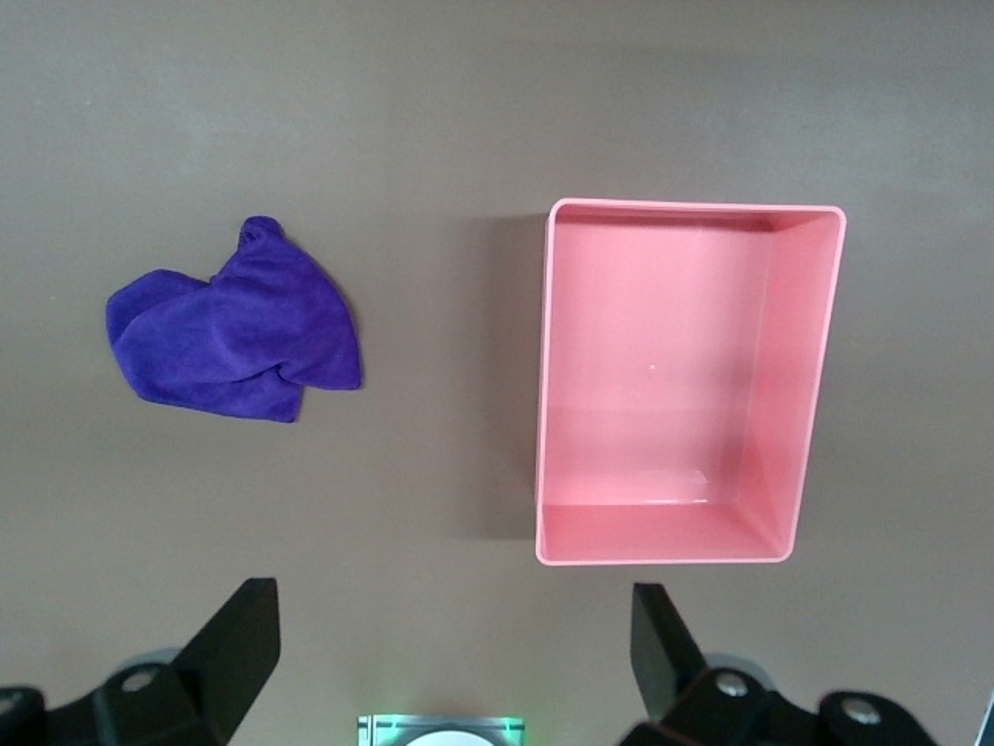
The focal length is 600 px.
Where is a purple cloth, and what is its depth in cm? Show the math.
Location: (233, 345)
Opposite edges: (137, 393), (332, 287)
Apparent size = √((332 − 137)² + (393 − 287)²) = 222 px
Real size ≈ 21.6 cm
Depth = focal length × real size / apparent size = 600 × 21.6 / 222 = 58.4 cm
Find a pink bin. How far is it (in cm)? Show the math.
Location: (685, 325)
Opposite edges: (541, 379), (816, 390)
Apparent size = √((816 − 541)² + (390 − 379)²) = 275 px
Real size ≈ 24.6 cm
Depth = focal length × real size / apparent size = 600 × 24.6 / 275 = 53.7 cm
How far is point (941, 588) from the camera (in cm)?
68.3
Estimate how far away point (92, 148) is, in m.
0.52
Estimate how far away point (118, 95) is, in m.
0.51
